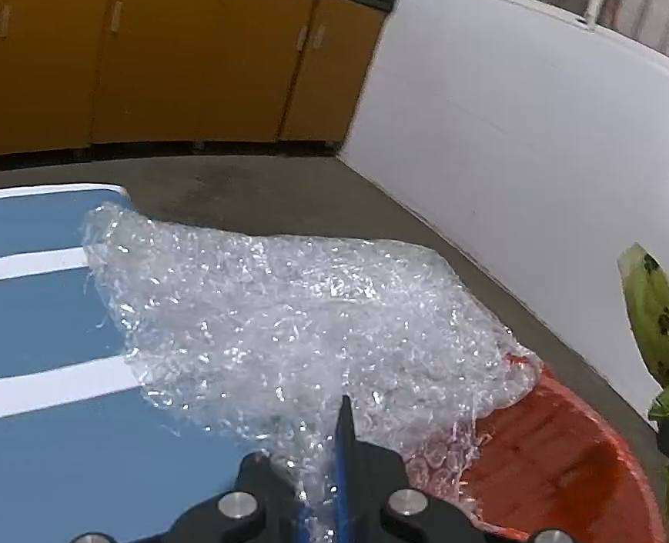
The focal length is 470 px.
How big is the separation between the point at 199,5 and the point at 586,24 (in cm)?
132.3

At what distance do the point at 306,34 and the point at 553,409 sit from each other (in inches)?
69.00

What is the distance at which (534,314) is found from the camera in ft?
5.058

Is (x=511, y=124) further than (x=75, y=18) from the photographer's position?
Yes

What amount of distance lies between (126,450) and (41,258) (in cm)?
19.5

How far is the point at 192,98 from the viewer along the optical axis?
1638 mm

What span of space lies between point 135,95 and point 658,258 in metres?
1.791

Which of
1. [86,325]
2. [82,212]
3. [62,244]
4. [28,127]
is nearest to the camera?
[86,325]

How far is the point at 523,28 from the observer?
4.634 feet

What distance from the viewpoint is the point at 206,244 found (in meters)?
0.146

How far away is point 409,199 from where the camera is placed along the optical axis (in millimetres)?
1950

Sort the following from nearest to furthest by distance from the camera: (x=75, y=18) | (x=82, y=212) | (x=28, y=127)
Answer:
(x=82, y=212) < (x=75, y=18) < (x=28, y=127)

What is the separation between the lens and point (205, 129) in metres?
1.754

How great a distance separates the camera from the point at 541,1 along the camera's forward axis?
1524 millimetres

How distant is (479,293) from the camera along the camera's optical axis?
5.091 ft

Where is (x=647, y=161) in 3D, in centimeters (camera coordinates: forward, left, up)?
(116.1, -93.0, 33.9)

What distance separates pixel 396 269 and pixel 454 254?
165.3cm

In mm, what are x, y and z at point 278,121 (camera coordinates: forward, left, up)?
(1925, 234, 638)

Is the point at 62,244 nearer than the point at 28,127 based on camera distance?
Yes

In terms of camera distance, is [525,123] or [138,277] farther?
[525,123]

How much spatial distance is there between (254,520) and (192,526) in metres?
0.011

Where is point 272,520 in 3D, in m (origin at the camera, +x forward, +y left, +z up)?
(0.074, 0.011, -0.043)

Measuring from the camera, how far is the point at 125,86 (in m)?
1.451
